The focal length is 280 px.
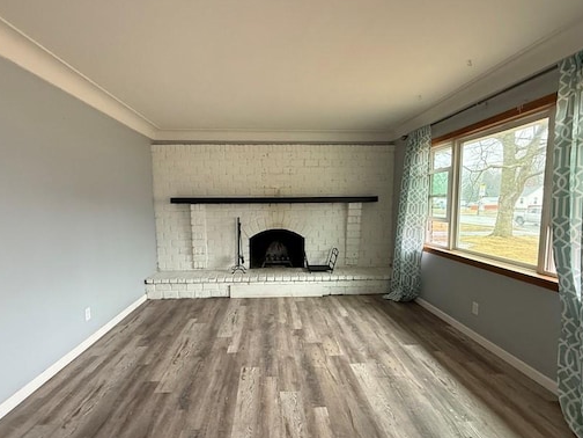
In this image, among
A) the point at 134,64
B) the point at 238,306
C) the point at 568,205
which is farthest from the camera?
the point at 238,306

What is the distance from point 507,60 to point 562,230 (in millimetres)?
1257

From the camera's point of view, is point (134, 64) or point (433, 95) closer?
point (134, 64)

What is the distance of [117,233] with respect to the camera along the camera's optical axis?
3056 millimetres

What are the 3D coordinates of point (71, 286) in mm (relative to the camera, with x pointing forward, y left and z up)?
(2274, 1842, -569)

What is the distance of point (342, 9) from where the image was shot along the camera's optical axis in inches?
60.9

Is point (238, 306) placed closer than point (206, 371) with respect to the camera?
No

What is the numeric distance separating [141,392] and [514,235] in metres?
3.17

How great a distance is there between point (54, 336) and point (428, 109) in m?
4.16

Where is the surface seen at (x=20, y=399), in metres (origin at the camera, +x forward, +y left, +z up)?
(1.74, 1.78, -1.18)

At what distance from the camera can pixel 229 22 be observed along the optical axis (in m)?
1.63

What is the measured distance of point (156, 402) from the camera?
178cm

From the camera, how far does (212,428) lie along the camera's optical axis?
157 centimetres

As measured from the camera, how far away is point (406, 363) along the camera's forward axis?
229 centimetres

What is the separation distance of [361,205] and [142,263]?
3275 millimetres

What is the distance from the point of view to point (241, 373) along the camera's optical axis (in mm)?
2106

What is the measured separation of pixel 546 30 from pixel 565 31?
0.12 meters

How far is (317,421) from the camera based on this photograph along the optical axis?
1643 millimetres

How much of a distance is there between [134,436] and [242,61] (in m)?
2.47

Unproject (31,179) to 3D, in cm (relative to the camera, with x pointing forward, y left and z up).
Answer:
(192, 181, 27)

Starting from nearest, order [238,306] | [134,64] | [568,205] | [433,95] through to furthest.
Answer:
[568,205] < [134,64] < [433,95] < [238,306]

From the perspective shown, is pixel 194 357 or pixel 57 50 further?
pixel 194 357

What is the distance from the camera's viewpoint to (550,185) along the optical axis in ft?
6.91
